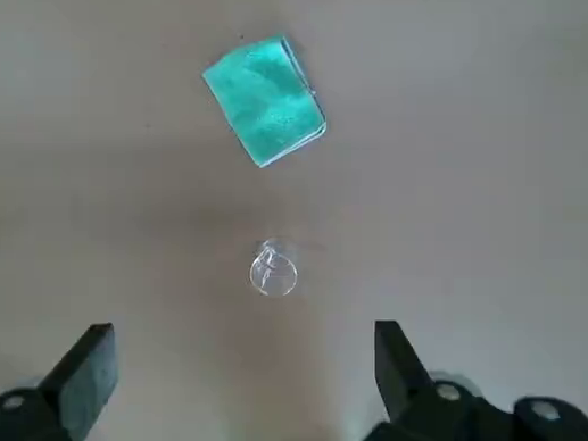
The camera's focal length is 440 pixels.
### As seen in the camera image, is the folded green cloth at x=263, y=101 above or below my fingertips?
The folded green cloth at x=263, y=101 appears above the fingertips in the camera image.

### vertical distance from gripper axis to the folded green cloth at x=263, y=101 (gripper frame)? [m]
About 0.094 m up.

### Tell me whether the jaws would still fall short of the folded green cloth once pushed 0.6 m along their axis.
no

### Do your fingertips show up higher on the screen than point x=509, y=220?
No.

